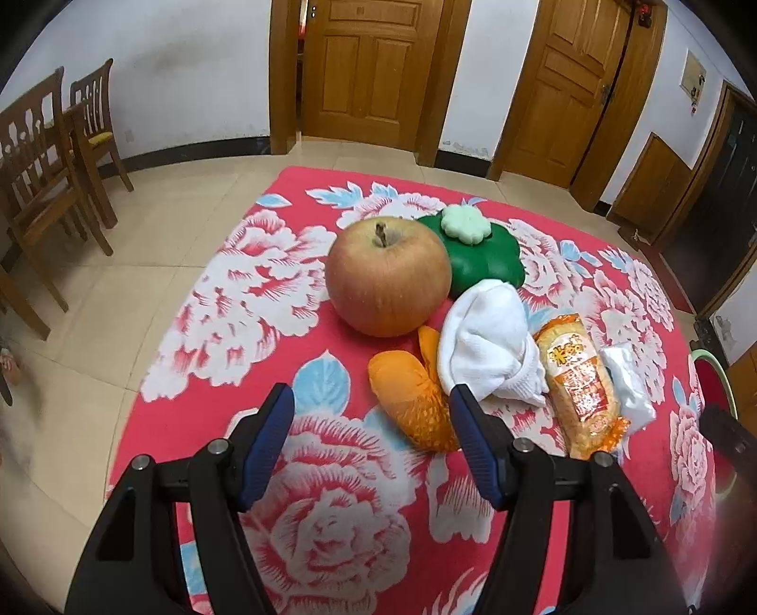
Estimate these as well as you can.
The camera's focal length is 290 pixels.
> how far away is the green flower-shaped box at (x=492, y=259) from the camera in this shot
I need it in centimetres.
Approx. 19.7 centimetres.
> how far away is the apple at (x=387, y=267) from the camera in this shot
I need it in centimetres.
Approx. 13.4 centimetres.
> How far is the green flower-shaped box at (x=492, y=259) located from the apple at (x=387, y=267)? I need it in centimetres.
Approx. 10.3 centimetres.
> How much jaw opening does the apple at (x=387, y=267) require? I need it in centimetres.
Approx. 6.5 centimetres.
